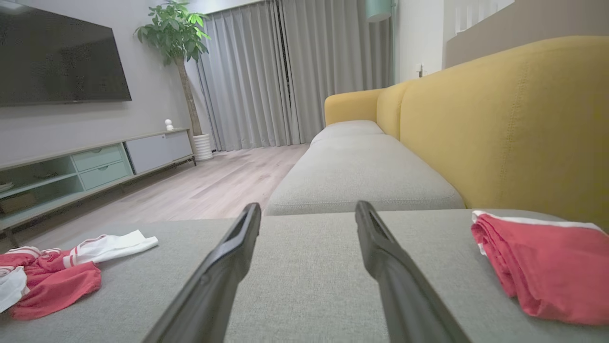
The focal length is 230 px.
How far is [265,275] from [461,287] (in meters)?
0.232

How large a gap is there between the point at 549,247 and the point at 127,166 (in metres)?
2.682

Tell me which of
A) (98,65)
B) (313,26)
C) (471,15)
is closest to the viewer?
(471,15)

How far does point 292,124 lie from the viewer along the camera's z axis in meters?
3.778

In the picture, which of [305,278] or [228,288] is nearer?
[228,288]

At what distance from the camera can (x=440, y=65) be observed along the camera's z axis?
62.20 inches

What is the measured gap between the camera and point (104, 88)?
2.177 metres

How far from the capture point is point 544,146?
1.524ft

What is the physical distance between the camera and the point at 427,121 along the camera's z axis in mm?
958

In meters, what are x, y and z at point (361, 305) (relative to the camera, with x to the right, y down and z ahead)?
(0.061, 0.122, 0.250)

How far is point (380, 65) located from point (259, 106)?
191.1cm

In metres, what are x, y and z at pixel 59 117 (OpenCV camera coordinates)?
(-2.071, -0.619, 1.887)

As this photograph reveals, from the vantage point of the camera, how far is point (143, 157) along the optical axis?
2.285 meters

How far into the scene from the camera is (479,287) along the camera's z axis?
254mm

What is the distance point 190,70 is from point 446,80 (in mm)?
3812

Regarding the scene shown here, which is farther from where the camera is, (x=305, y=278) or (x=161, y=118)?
(x=161, y=118)

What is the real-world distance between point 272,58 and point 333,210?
3552mm

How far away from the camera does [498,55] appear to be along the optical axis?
56.2cm

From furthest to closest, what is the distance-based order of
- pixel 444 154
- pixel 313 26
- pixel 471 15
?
pixel 313 26 → pixel 471 15 → pixel 444 154

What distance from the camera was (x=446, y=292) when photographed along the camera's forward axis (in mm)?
253

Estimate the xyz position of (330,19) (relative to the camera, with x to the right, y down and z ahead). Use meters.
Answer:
(0.358, -2.376, 3.214)

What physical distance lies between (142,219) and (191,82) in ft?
9.091

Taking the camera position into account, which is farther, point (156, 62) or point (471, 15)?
point (156, 62)
